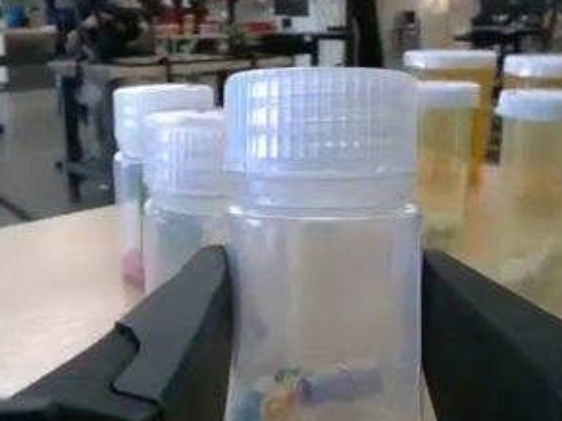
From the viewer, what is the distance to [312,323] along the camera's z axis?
0.318 ft

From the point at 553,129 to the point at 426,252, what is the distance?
0.109m

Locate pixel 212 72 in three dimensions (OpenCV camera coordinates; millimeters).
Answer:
(-373, -760, 3368)

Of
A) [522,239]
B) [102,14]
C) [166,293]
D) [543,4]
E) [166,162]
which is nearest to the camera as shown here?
[166,293]

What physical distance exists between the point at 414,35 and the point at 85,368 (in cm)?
509.6

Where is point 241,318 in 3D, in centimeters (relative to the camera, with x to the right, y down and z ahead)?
(-0.6, 1.7, 10.0)

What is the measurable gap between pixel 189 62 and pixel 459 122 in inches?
126.02

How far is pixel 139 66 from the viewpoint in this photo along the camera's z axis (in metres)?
3.093

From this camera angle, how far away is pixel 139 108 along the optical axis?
18.9 cm

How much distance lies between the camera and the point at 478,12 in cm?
471.1

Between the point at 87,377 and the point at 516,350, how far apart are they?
0.152 feet

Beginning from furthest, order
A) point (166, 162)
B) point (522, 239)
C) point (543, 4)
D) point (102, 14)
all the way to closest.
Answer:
point (543, 4)
point (102, 14)
point (522, 239)
point (166, 162)

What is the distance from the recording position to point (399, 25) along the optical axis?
4.845 metres

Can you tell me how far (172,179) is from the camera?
0.142m

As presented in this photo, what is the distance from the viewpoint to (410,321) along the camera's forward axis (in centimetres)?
10.1

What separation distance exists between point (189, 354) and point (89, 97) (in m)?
3.419

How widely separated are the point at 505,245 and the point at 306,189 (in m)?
0.132

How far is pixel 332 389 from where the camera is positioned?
9.9cm

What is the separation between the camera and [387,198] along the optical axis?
9.6 centimetres

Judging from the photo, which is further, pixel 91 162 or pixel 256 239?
pixel 91 162

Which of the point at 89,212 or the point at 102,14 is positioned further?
the point at 102,14

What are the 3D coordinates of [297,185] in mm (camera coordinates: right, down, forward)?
(2, -4, 94)

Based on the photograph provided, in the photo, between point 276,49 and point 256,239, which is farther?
point 276,49
